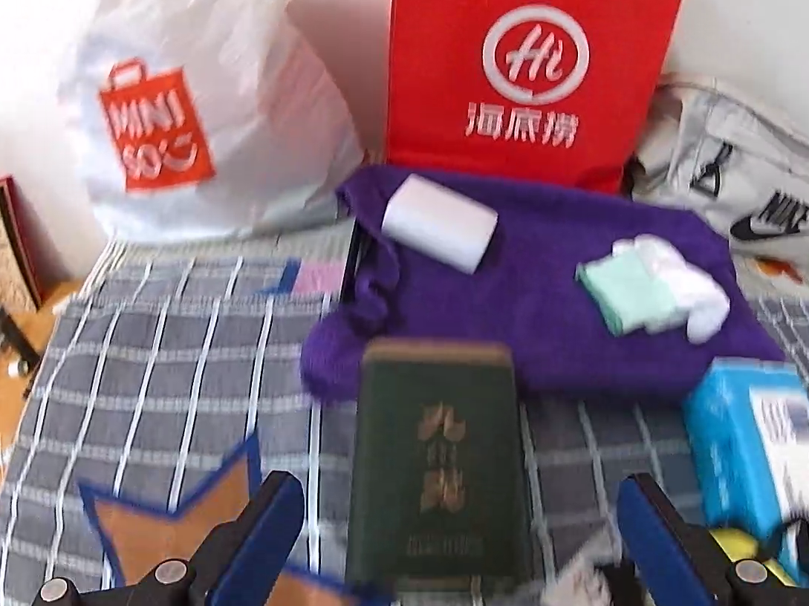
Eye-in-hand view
If I poke the right side of the white sponge block at (440, 223), as seen in the image, does it move closer to the mint-cuffed white glove?
Options: no | yes
Answer: no
Which side of the image centre has room free of the mint-cuffed white glove, right or left?
Options: left | right
Answer: left
Would lifting the checked bed cover at (157, 375) straight up in the picture leave it on the right side of the image?
Options: no | yes
Answer: no
